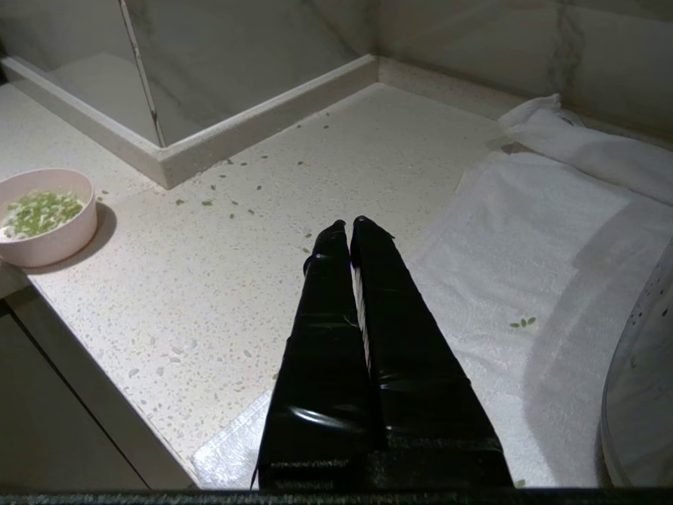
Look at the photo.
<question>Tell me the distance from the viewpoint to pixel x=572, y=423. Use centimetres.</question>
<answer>Around 31.9 cm.</answer>
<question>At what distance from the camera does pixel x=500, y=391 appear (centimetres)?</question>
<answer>33.8 cm.</answer>
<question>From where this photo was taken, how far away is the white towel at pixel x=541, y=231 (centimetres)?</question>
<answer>I'd estimate 46.7 cm.</answer>
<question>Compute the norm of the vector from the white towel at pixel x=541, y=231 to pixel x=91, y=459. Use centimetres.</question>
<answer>Best guess: 74.2 cm.</answer>
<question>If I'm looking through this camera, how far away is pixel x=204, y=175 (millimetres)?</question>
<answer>That's 554 mm.</answer>
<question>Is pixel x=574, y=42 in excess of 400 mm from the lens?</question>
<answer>yes</answer>
